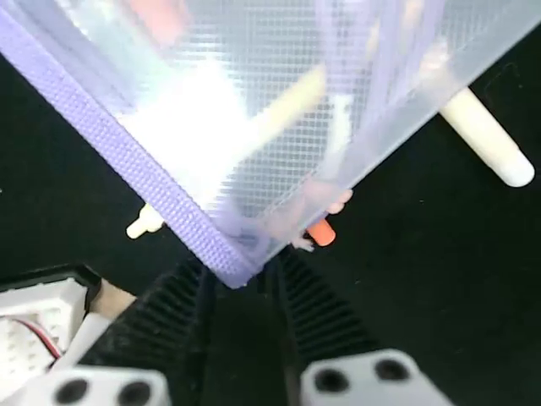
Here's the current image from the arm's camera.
Q: Of the pen at (x=488, y=140) and the spot at pixel (x=338, y=276), which sits deeper in the scene?
A: Probably the spot at pixel (x=338, y=276).
Q: What is the true 3D distance from the spot at pixel (x=109, y=133) to the pen at (x=488, y=140), in cm? Roughly is fine.
A: Looks like 14 cm.
Q: Would you say the spot at pixel (x=310, y=40) or the spot at pixel (x=109, y=133) is farther from the camera?
A: The more distant is the spot at pixel (x=310, y=40).
Q: Could you figure out which of the spot at pixel (x=417, y=112) and the spot at pixel (x=263, y=341) is farther away?
A: The spot at pixel (x=263, y=341).
Q: For this image, is the spot at pixel (x=265, y=72) less than 8 cm away from the camera?
A: No.
Q: Is the spot at pixel (x=225, y=77) at less than 30 cm from the camera?
A: Yes.
